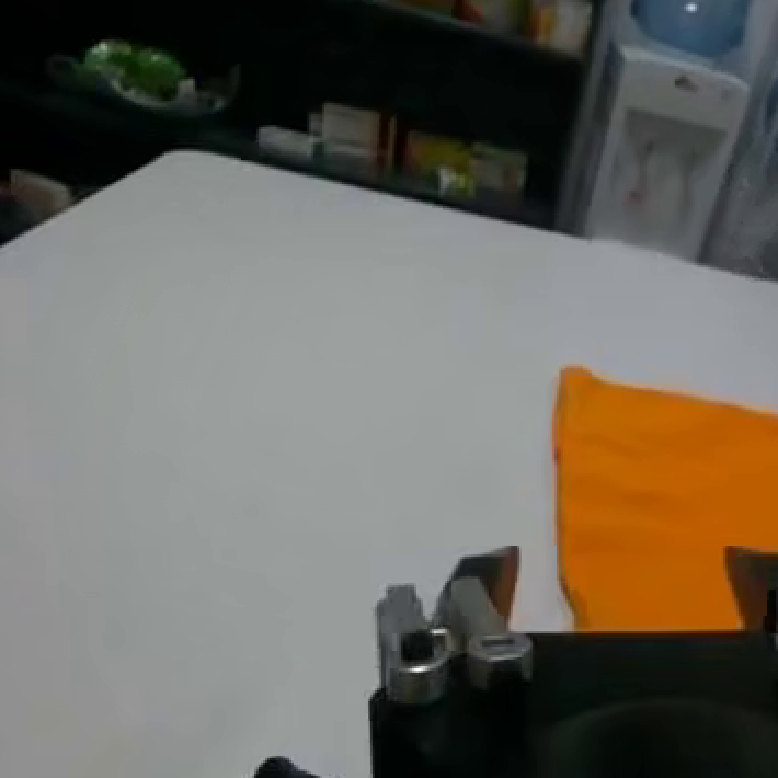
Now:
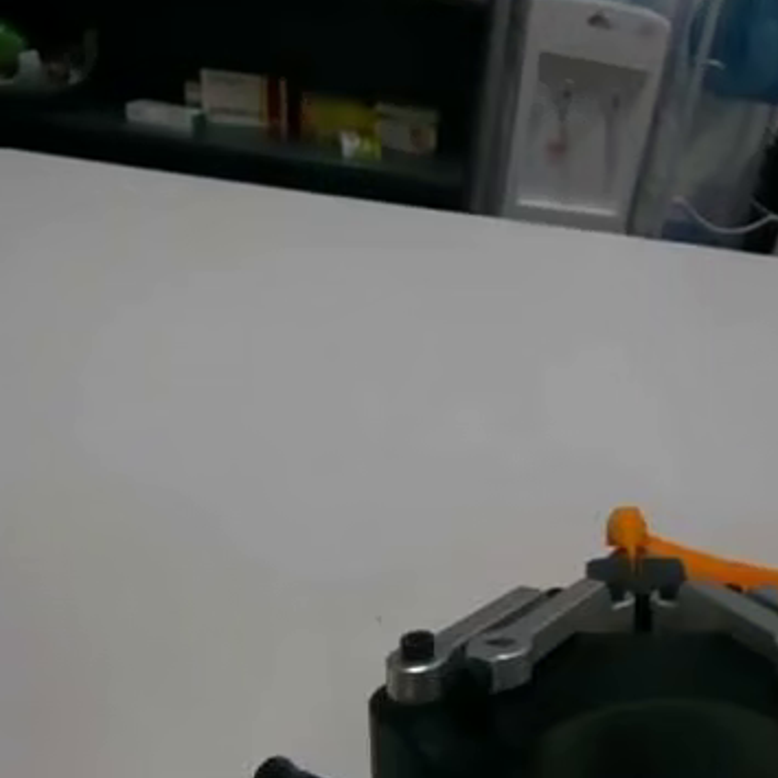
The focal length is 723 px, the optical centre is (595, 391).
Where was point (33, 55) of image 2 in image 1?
[190, 83]
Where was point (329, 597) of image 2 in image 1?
[454, 487]
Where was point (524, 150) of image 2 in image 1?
[605, 194]
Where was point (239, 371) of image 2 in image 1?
[385, 330]
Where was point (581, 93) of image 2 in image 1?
[662, 147]
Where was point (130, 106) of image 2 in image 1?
[262, 130]
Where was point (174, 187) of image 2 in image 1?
[330, 192]
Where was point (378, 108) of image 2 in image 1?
[474, 148]
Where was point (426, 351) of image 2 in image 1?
[526, 334]
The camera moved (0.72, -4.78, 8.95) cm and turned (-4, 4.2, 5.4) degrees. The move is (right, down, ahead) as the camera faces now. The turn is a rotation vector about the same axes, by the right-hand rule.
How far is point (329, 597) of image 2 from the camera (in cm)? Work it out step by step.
Match in image 1: (454, 487)
Lens distortion: small
With the camera's turn undone = (454, 487) rotated by (4, -4.2, -5.4) degrees = (407, 453)
Parallax in y = 453 − 597 = -144 px
Pixels from centre = 453 − 391 = 62 px
Depth = (focal length × move down − pixels from centre × move ahead) / parallax = (723 × (-4.78) − 62 × 8.95) / (-144) = (-3455.94 − 554.9) / (-144) = -4010.84 / (-144) = 27.9 cm
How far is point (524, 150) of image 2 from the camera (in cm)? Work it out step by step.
Match in image 1: (605, 194)
Lens distortion: small
With the camera's turn undone = (605, 194) rotated by (4, -4.2, -5.4) degrees = (530, 141)
Parallax in y = 141 − 150 = -9 px, too small to triangulate
Depth ≈ 155.9 cm
